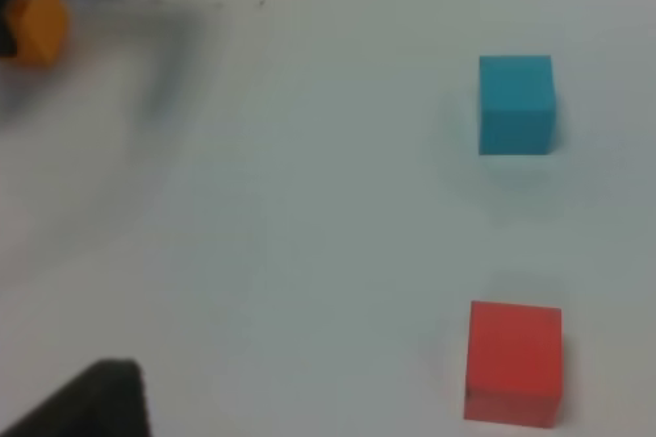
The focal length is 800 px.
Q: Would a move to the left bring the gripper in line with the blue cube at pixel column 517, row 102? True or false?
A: False
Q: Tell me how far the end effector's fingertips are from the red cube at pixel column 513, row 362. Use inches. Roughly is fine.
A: Approx. 9 inches
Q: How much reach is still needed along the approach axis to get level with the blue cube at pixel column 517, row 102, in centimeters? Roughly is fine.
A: Approx. 31 centimeters
